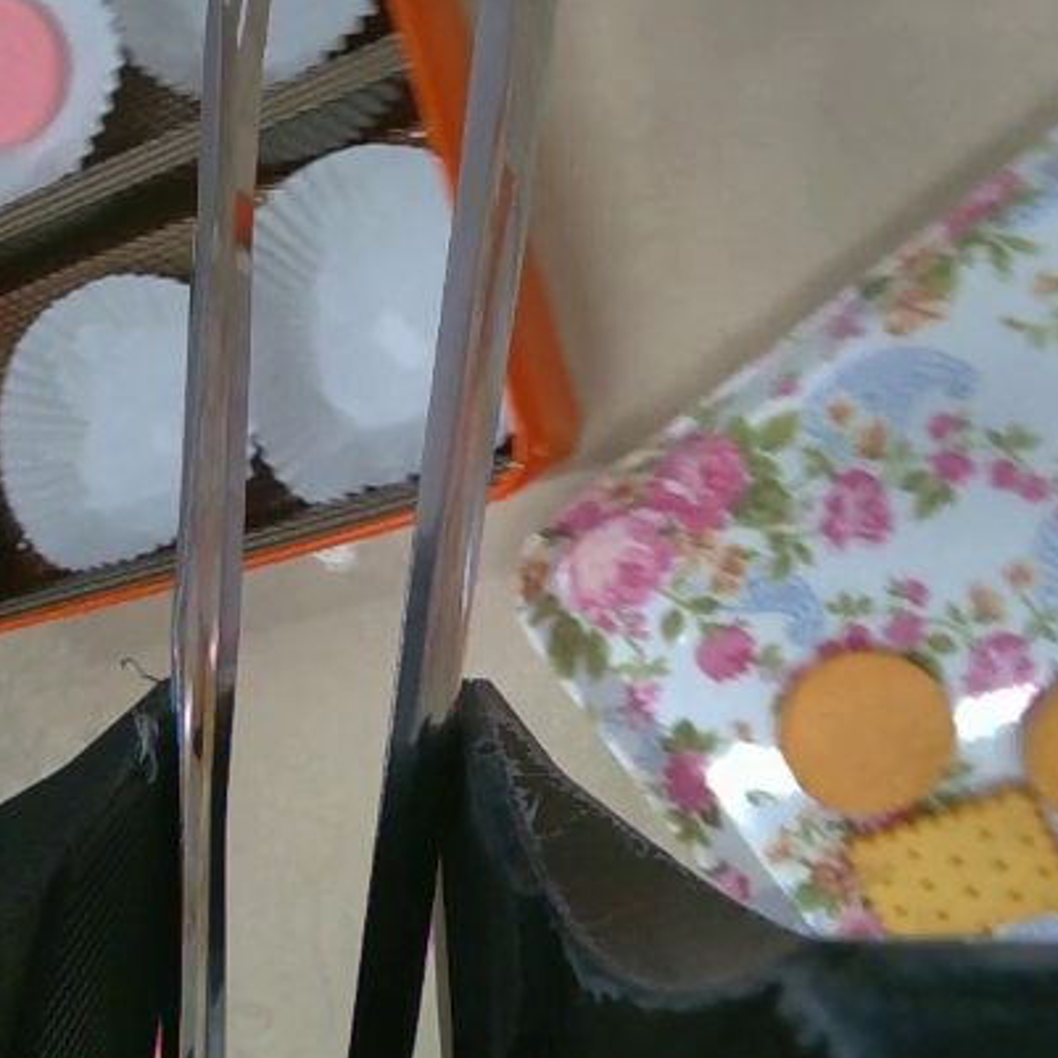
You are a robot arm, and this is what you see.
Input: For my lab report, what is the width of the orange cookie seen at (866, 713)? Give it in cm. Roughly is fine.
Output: It's about 4 cm across.
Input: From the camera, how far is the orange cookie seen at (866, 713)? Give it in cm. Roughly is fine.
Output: About 29 cm.
